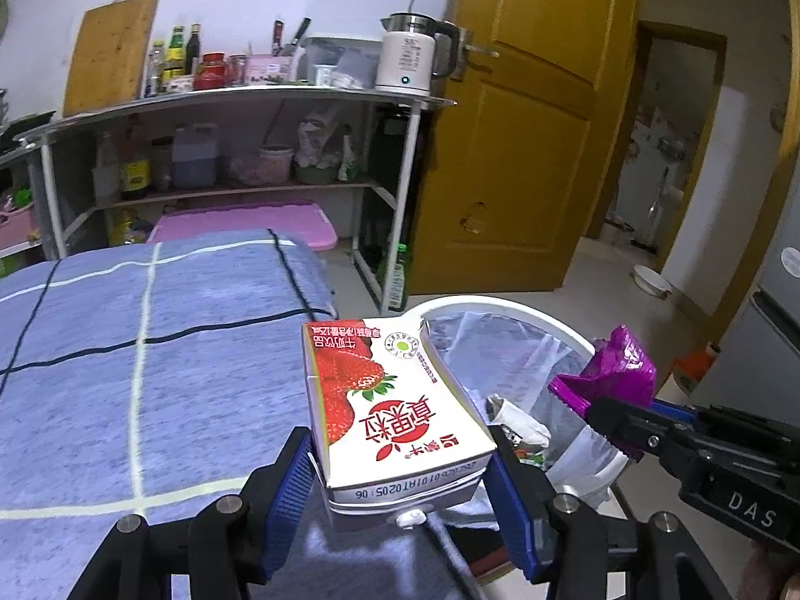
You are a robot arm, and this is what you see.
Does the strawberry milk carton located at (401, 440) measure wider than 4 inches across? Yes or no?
no
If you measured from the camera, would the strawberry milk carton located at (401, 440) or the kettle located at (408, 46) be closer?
strawberry milk carton
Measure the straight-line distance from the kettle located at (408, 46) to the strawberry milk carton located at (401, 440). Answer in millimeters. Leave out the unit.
945
